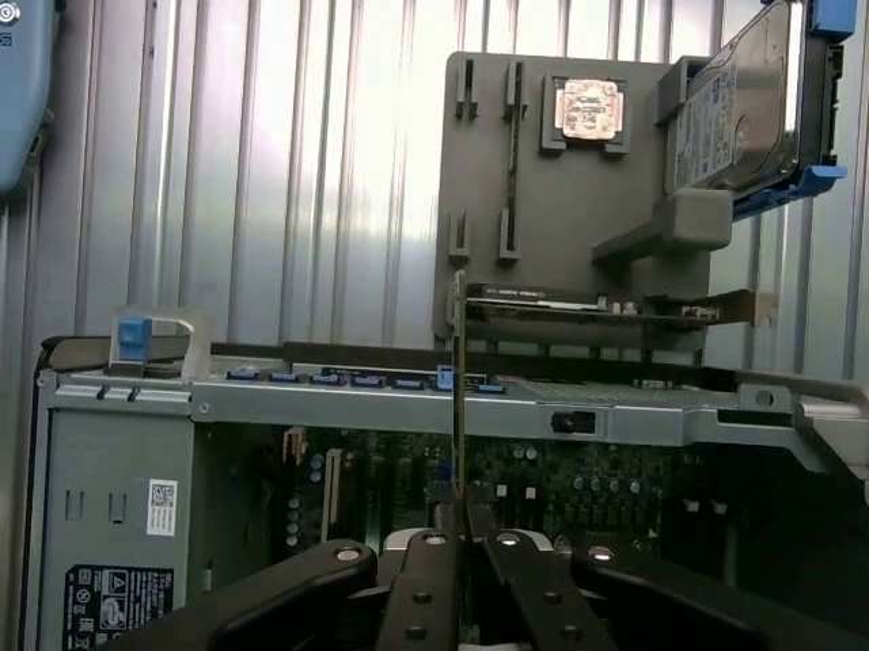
With respect to the processor chip, is the black label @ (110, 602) on the right or the left as seen in the photo?
=> left
Would the processor chip be too wide for fingers opened to 90 millimeters? (Y/N)
=> N
Which direction in the image, down or up, should the black label be moved toward the processor chip?
=> up
Compared with the processor chip, is the black label farther from the camera or closer to it?
=> closer
